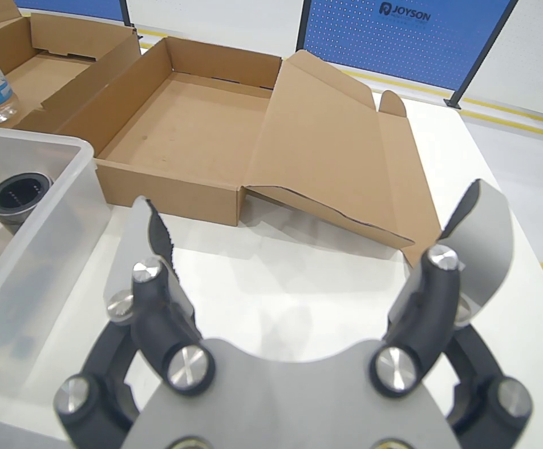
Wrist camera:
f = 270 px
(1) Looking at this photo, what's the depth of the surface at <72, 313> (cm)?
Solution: ~26 centimetres
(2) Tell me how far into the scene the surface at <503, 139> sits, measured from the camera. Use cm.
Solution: ~189 centimetres
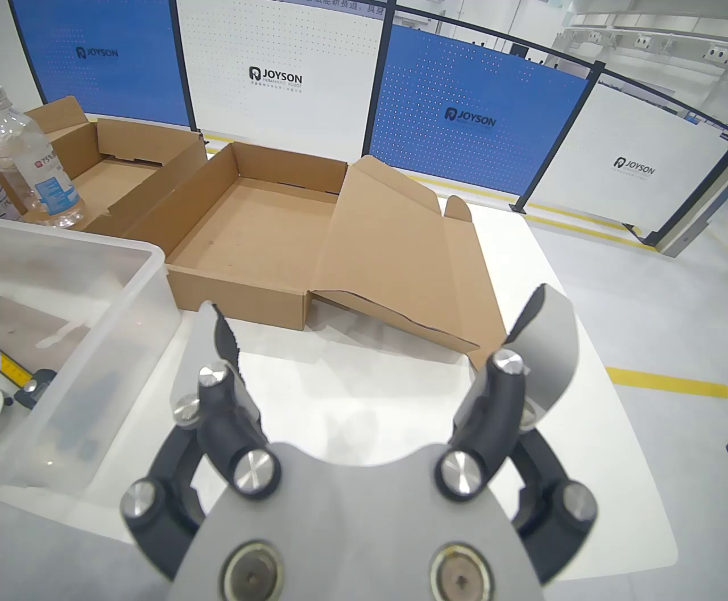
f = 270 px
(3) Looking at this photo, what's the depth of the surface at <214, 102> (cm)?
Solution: ~213 centimetres
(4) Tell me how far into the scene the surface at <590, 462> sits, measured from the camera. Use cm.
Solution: ~27 centimetres
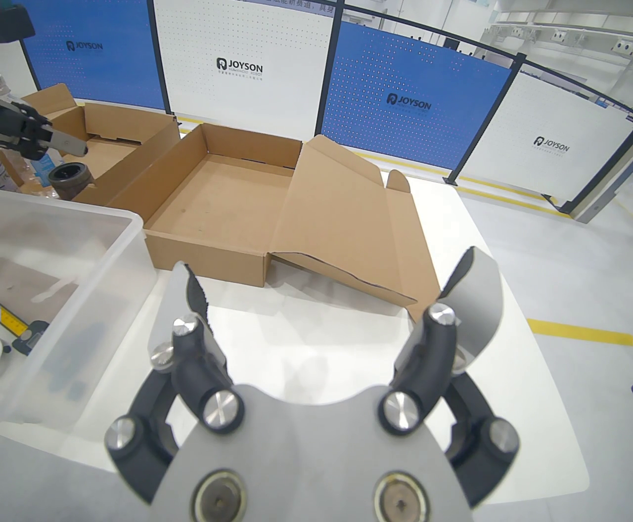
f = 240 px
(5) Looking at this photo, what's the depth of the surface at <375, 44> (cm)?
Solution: ~176 centimetres
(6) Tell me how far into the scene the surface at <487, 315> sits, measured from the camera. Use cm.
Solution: ~8 centimetres
